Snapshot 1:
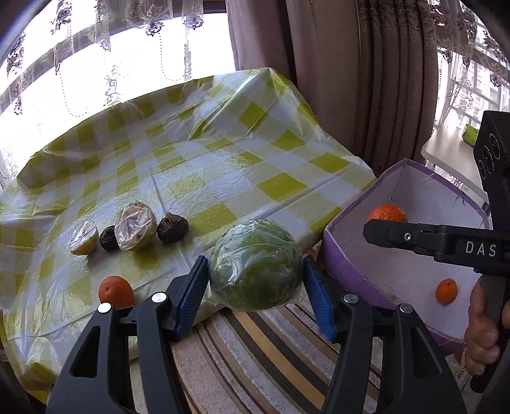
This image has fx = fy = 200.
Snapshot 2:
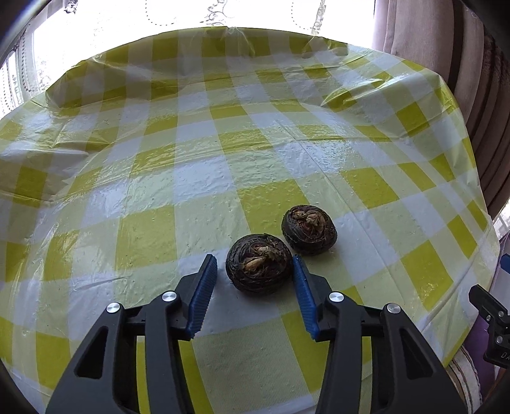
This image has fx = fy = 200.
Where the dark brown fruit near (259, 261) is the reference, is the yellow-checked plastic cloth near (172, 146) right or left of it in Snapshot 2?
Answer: left
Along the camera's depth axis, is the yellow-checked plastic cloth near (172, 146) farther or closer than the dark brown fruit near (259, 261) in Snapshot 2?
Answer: farther
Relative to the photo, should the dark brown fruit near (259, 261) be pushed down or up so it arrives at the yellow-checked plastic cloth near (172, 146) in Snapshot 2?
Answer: up
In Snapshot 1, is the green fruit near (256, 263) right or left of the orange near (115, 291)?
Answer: right
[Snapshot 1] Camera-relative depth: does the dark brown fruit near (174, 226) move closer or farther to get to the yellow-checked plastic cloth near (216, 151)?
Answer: farther
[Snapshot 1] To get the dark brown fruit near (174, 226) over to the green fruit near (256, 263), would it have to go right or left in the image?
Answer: right
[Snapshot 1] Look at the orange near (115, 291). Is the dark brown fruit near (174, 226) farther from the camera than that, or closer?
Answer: farther
